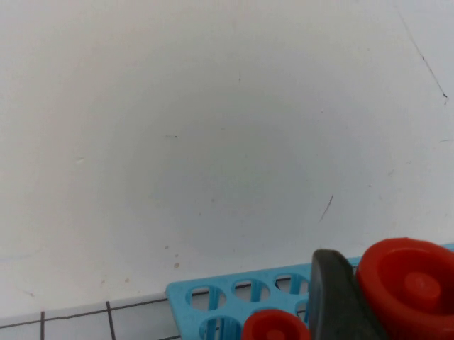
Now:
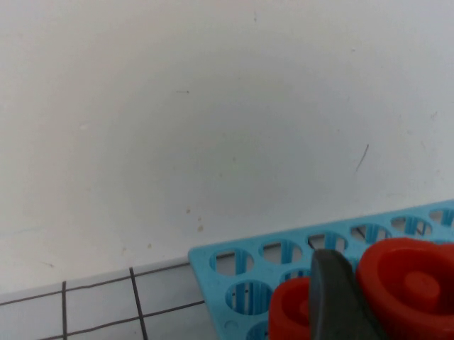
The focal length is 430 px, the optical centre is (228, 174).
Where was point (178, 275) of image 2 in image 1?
[152, 310]
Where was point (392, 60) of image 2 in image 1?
[355, 123]
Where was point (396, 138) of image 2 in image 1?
[357, 191]
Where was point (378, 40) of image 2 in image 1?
[343, 106]
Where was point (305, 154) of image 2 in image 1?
[276, 201]
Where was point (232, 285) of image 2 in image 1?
[205, 320]
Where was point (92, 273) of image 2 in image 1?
[70, 304]
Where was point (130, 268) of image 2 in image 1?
[107, 301]
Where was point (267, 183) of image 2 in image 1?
[240, 226]
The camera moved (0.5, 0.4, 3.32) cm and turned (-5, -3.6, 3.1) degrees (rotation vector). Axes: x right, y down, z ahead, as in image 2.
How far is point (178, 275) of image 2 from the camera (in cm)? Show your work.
Match in image 1: (152, 310)
Lens distortion: small
Corrected for the turn = (152, 310) rotated by (5, 3.6, -3.1) degrees = (187, 272)
Parallax in x = 187 - 178 = 9 px, too small to triangulate
Depth: about 36.6 cm
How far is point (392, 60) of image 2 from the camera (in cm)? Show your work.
Match in image 1: (355, 123)
Lens distortion: small
Corrected for the turn = (355, 123) rotated by (5, 3.6, -3.1) degrees = (383, 75)
Parallax in y = 75 - 60 = 15 px
Pixels from centre = 75 - 174 = -99 px
Depth = (focal length * move down - pixels from centre * move ahead) / parallax = (430 * 0.4 - (-99) * 3.32) / 15 = (172 - (-328.68)) / 15 = 500.68 / 15 = 33.4 cm
